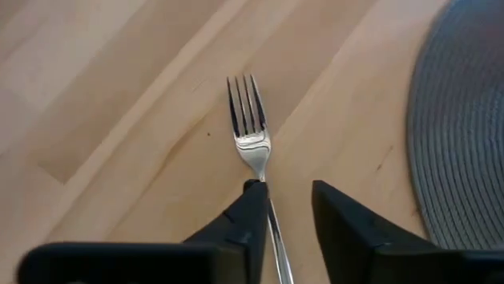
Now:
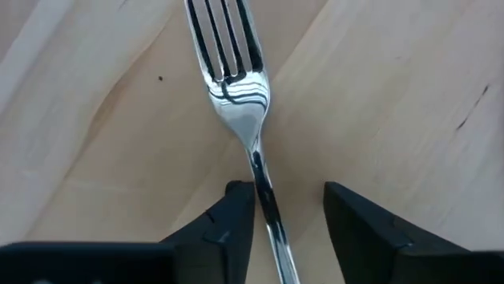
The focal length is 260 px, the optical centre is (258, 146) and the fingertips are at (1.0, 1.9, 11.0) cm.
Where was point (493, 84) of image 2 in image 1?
[395, 145]
